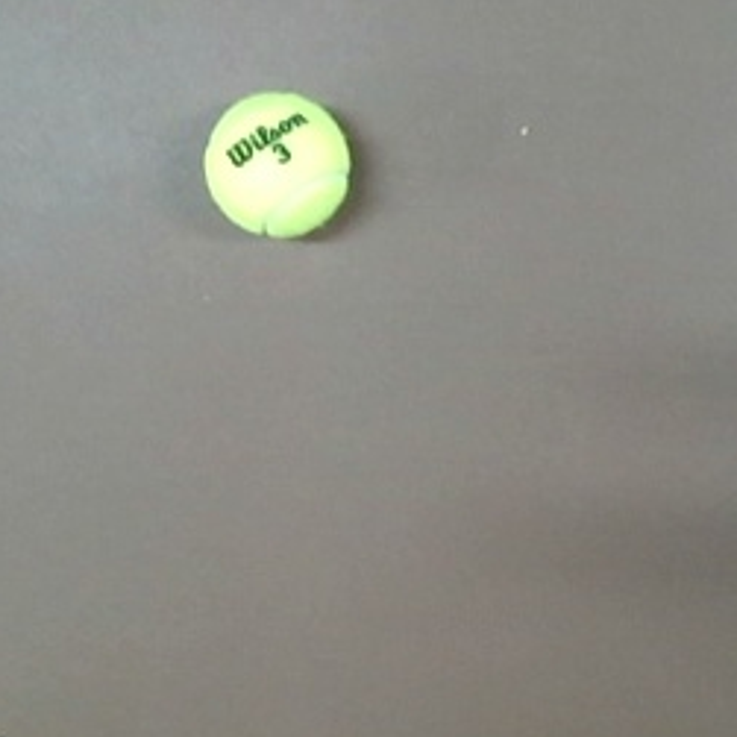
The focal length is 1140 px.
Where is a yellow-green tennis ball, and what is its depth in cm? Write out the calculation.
Location: (274, 151)
Opposite edges: (278, 95), (278, 236)
Size in the image = 236 - 95 = 141 px
True size ~ 6.5 cm
Depth = focal length * true size / size in the image = 1140 * 6.5 / 141 = 52.6 cm
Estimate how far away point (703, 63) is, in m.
0.569
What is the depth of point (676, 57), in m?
0.569
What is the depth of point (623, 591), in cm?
60.8
